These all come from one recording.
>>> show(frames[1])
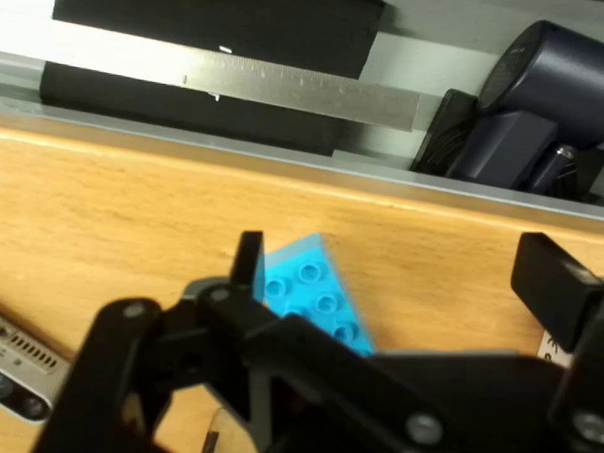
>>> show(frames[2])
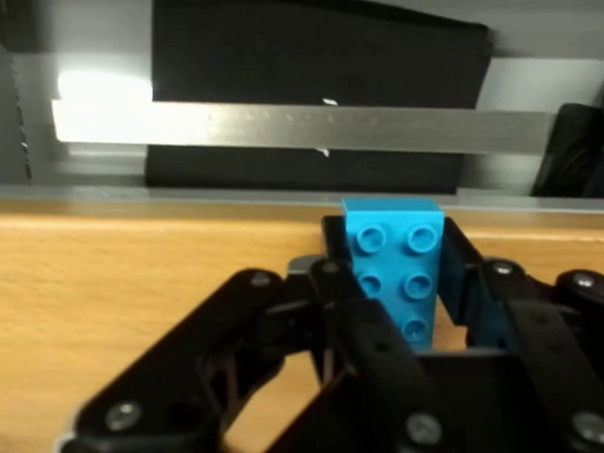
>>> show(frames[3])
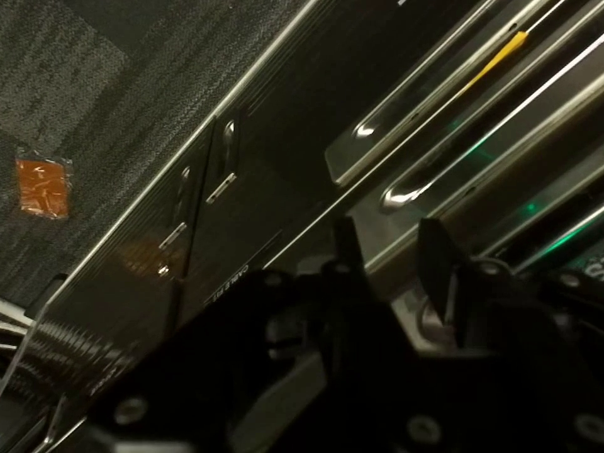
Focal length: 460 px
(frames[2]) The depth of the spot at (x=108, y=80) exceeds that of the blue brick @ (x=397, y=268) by 19.2 cm.
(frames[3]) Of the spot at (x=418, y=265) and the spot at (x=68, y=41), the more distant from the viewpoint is the spot at (x=68, y=41).
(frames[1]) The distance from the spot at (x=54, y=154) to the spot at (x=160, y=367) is 13.5 cm.
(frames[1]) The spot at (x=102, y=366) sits 8.9 cm from the camera.
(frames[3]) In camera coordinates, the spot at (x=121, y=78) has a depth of 101.0 cm.
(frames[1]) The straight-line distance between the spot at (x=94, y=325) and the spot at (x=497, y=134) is 25.3 cm.
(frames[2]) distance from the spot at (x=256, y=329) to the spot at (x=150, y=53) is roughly 29.1 cm
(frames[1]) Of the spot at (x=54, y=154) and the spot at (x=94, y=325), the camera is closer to the spot at (x=94, y=325).
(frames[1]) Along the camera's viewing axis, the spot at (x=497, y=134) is 27.8 cm out.
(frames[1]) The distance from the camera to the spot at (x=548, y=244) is 14.4 cm.
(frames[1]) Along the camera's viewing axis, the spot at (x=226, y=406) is 11.1 cm out.
